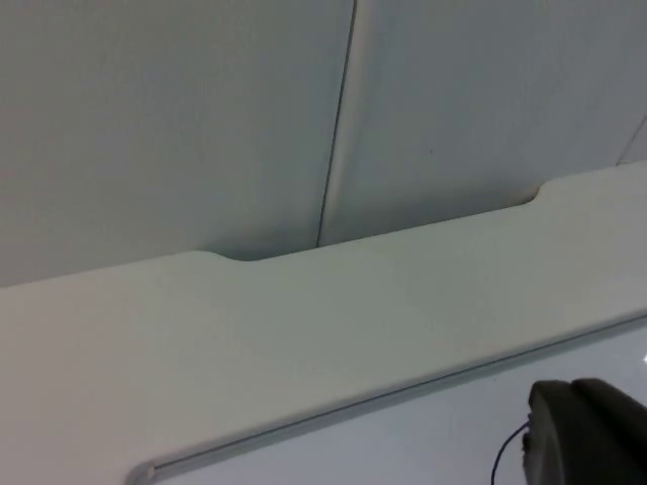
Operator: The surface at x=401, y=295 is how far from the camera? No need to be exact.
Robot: Maybe 0.61 m.
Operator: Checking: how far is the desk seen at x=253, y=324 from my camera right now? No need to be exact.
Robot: I'd say 0.56 m.
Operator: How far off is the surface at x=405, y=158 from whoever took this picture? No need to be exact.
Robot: Approximately 0.64 m.
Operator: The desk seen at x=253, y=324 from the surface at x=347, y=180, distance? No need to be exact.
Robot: Roughly 0.18 m.
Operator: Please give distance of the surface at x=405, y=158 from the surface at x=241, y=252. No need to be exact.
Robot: It comes to 0.20 m.
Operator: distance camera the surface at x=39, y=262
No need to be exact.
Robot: I'd estimate 0.55 m.
